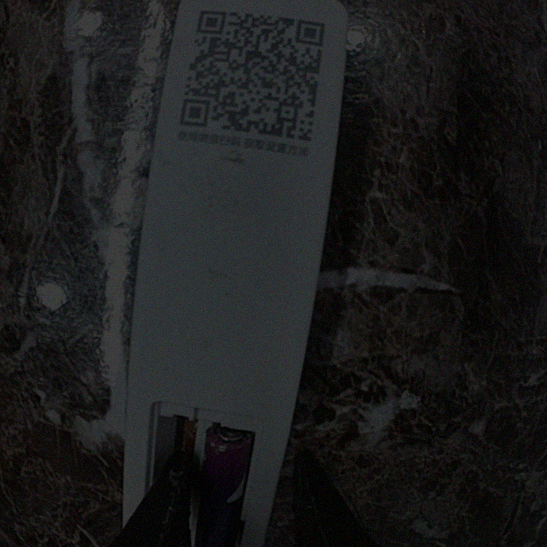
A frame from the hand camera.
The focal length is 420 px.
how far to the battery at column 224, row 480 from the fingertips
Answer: 0.5 inches
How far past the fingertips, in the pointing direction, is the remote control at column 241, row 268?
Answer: 0.3 inches
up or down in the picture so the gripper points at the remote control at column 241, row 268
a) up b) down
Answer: a)
